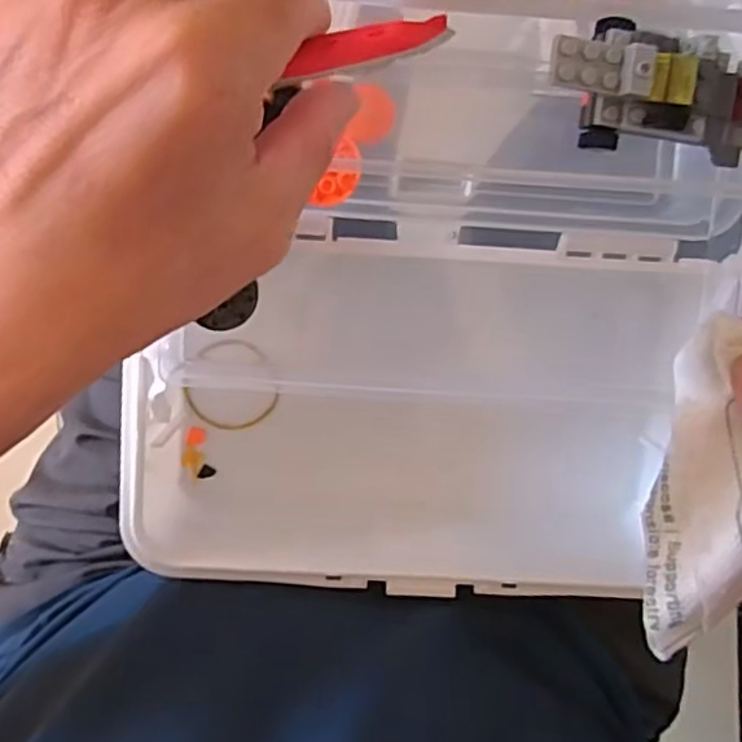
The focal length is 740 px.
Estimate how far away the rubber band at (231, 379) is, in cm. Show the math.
Edge pixels: (182, 389), (279, 389)
Actual span: about 5.2 cm
Span in the image = 279 - 182 = 97 px
Depth = focal length * actual span / span in the image = 740 * 5.2 / 97 = 39.7 cm
